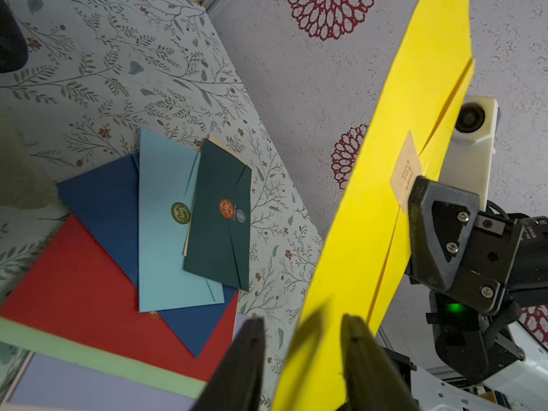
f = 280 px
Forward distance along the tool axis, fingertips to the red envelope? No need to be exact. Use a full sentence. The approach depth from the fingertips to the red envelope is about 11 centimetres.
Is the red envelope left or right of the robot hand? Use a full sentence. For alignment with the red envelope, the direction of travel is left.
